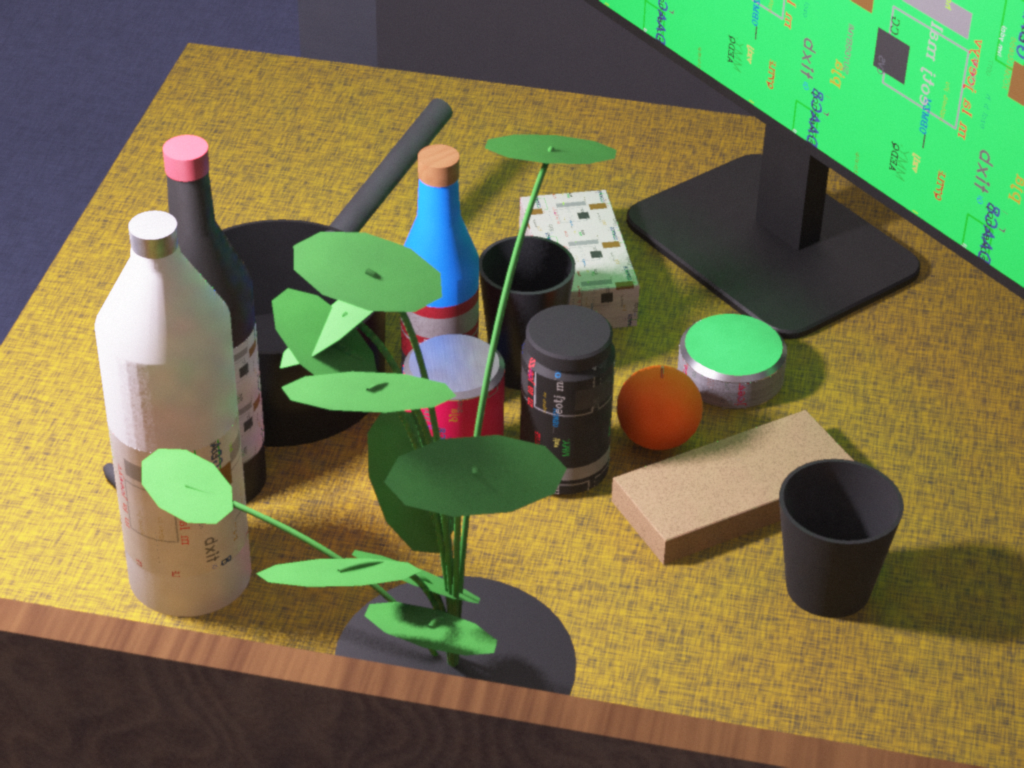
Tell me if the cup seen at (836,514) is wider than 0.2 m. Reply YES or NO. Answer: NO
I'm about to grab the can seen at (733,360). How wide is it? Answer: 0.08 m
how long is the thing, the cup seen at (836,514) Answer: 0.11 m
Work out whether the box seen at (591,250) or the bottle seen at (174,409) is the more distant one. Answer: the box
